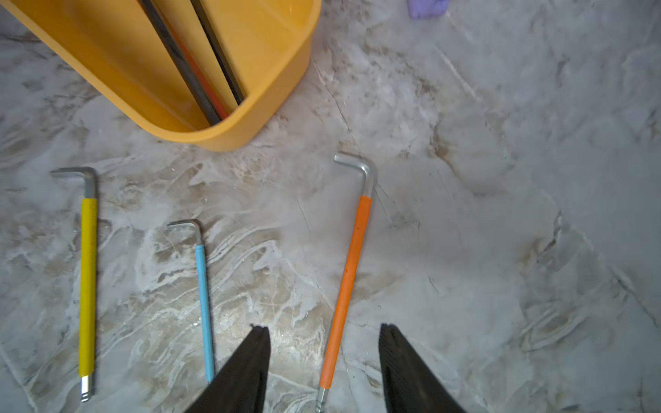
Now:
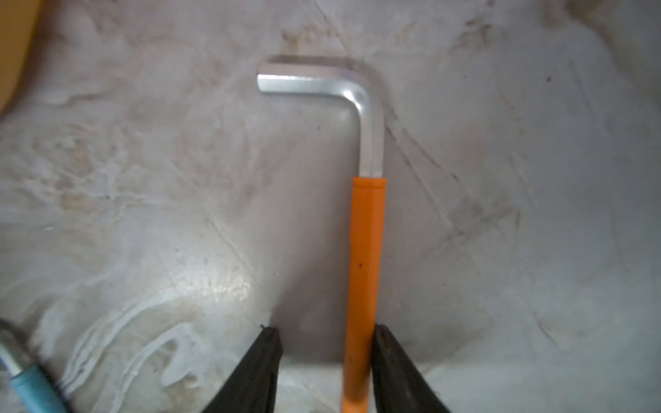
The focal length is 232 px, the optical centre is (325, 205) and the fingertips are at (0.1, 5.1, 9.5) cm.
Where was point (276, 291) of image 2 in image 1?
[315, 234]
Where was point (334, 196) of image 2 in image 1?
[349, 200]
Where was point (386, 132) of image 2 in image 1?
[373, 182]
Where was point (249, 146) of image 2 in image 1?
[318, 174]
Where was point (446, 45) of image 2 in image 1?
[393, 156]
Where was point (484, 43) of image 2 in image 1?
[407, 158]
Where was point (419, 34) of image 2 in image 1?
[384, 151]
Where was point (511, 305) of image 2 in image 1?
[416, 265]
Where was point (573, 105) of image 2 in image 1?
[439, 185]
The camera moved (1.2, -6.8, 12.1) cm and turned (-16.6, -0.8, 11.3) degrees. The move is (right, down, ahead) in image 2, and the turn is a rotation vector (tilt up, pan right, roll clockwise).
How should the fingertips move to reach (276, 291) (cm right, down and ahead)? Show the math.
Same point in image 1: (315, 234)
Lens distortion: small
Corrected for the turn = (315, 234) rotated by (16.6, 0.8, -11.3) degrees = (317, 168)
Parallax in y = 168 - 291 = -123 px
Pixels from centre = 168 - 205 = -37 px
Depth = (focal length · move down - pixels from centre · move ahead) / parallax = (232 · (-6.8) - (-37) · 12.1) / (-123) = (-1577.6 - (-447.7)) / (-123) = -1129.9 / (-123) = 9.2 cm
Right of the camera ≈ -2.0 cm
Down from the camera ≈ 3.2 cm
From the fingertips = (right, down, depth) - fingertips = (-2.0, 3.2, 9.2) - (0.1, 5.1, 9.5) = (-2.1, -1.9, -0.3) cm
Between the fingers? no
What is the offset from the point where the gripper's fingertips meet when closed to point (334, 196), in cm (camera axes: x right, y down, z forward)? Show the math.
Same point in image 1: (349, 200)
Lens distortion: small
Corrected for the turn = (349, 200) rotated by (16.6, 0.8, -11.3) degrees = (345, 125)
Parallax in y = 125 - 196 = -71 px
Pixels from centre = 125 - 205 = -80 px
Depth = (focal length · move down - pixels from centre · move ahead) / parallax = (232 · (-6.8) - (-80) · 12.1) / (-71) = (-1577.6 - (-968)) / (-71) = -609.6 / (-71) = 8.6 cm
Right of the camera = (x - centre x) · depth / focal length = (334 - 325) · 8.6 / 232 = 0.3 cm
Down from the camera = (y - centre y) · depth / focal length = (196 - 205) · 8.6 / 232 = -0.3 cm
From the fingertips = (right, down, depth) - fingertips = (0.3, -0.3, 8.6) - (0.1, 5.1, 9.5) = (0.2, -5.4, -0.9) cm
Between the fingers? no
